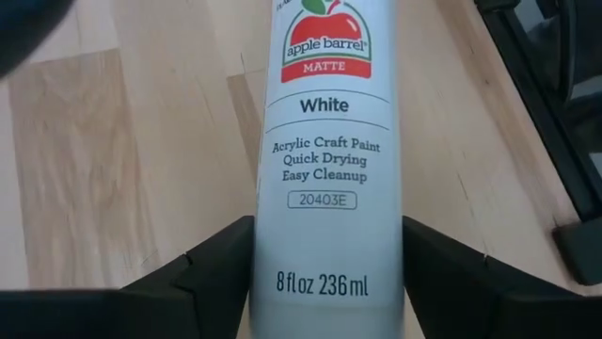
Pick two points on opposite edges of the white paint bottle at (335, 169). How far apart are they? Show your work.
Physical span ≈ 4.4 cm
Endpoints: (260, 169), (400, 169)
Span in the image = 400 - 260 = 140 px
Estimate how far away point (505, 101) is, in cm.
15.4
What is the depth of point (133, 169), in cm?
12.6
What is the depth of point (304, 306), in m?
0.08
